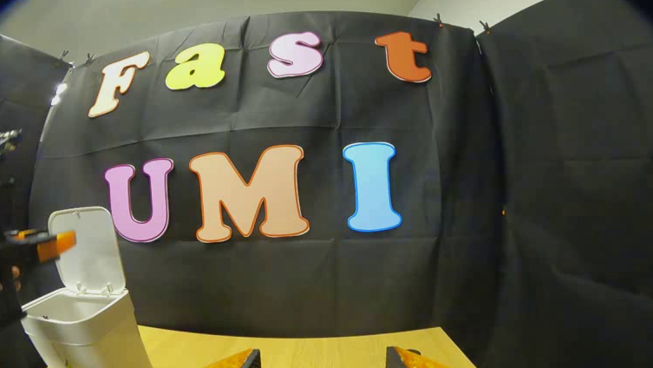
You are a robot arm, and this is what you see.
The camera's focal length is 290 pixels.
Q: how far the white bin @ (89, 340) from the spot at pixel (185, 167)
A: approx. 0.670 metres
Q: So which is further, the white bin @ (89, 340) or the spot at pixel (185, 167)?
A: the spot at pixel (185, 167)
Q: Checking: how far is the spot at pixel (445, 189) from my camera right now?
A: approx. 0.792 metres
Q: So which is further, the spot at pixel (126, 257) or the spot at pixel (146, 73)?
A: the spot at pixel (146, 73)
